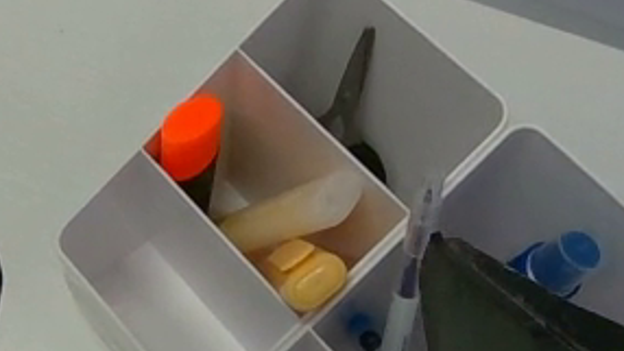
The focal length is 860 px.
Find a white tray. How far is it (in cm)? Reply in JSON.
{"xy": [86, 247], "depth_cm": 36.5}
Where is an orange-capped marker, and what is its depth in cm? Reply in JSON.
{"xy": [190, 138], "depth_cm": 32.4}
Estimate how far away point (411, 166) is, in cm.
37.2
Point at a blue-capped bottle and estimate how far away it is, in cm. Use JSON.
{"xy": [557, 262], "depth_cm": 28.3}
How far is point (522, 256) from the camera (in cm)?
30.8
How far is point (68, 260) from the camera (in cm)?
35.9
